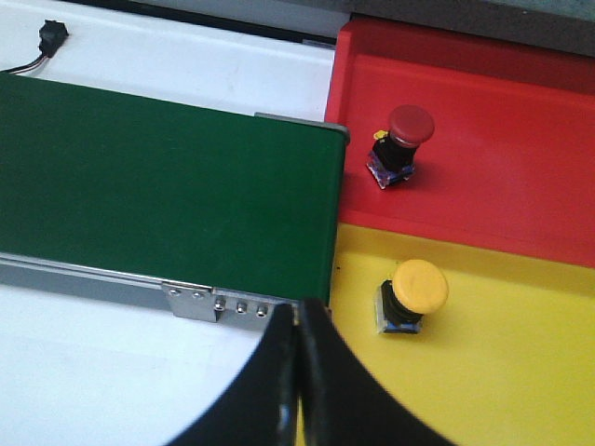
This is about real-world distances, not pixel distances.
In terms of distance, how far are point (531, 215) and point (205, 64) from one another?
0.36m

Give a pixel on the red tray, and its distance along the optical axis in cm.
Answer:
(520, 130), 48.0 cm

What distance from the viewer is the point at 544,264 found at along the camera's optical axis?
0.38 m

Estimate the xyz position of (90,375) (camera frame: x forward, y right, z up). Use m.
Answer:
(0.335, -0.149, -0.110)

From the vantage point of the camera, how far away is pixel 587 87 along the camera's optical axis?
50.2 cm

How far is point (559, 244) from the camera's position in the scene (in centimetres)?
41.6

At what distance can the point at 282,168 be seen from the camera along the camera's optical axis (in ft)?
1.15

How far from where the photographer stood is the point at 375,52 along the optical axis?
508 mm

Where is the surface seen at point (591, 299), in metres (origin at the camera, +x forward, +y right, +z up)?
(0.394, 0.248, -0.064)

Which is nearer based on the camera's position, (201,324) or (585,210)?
(201,324)

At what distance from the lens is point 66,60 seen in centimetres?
47.2

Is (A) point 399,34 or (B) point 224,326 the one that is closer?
(B) point 224,326

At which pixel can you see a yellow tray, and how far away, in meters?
(520,364), 0.364 meters

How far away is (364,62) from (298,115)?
0.362 ft

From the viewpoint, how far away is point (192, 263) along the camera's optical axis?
1.011 feet

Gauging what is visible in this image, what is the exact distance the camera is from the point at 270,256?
0.32m

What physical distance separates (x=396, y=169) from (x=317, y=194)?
102 mm

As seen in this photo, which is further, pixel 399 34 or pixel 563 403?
pixel 399 34

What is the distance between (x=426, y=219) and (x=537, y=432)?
18.3 centimetres
